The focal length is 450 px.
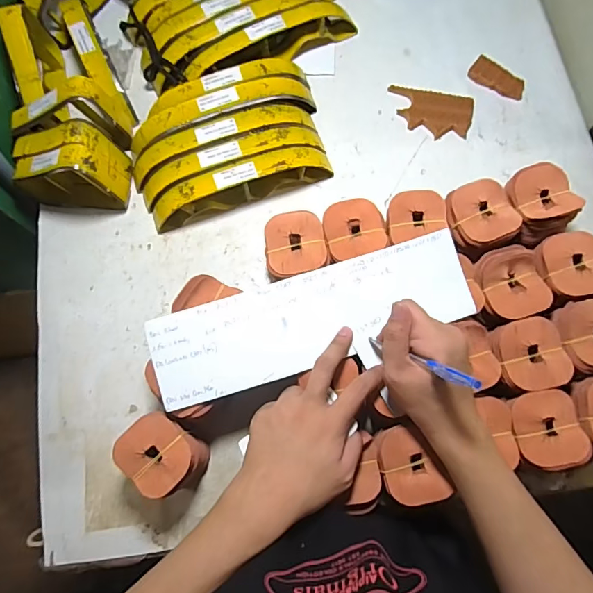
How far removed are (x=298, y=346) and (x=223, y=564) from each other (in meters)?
0.199

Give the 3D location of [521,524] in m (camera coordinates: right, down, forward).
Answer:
(0.182, 0.184, 0.363)

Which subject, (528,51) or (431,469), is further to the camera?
(528,51)

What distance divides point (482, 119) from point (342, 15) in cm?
23.9

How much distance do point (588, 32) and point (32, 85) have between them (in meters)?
0.719

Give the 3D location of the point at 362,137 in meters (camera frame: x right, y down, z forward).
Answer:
(0.088, -0.214, 0.605)

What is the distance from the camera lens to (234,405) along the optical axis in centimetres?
51.2

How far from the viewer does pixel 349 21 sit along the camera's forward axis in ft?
2.064

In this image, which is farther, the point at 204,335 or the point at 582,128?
the point at 582,128

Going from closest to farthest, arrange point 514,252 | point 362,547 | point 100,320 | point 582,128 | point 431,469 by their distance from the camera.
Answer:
1. point 362,547
2. point 431,469
3. point 514,252
4. point 100,320
5. point 582,128

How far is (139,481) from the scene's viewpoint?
426 mm

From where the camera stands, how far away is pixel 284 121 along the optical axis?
0.553 metres

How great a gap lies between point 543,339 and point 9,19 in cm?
69.7

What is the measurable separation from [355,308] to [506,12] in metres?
0.524

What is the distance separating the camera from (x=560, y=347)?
1.476 feet

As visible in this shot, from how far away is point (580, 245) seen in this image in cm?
47.2

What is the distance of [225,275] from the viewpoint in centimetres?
55.5

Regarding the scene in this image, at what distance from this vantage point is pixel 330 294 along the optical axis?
46.3cm

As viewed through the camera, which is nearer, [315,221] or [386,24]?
[315,221]

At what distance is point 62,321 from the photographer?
0.545m

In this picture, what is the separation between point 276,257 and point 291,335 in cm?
8.7

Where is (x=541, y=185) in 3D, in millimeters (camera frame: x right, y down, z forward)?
(267, -121, 490)

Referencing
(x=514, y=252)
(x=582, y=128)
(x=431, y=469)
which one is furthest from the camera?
(x=582, y=128)
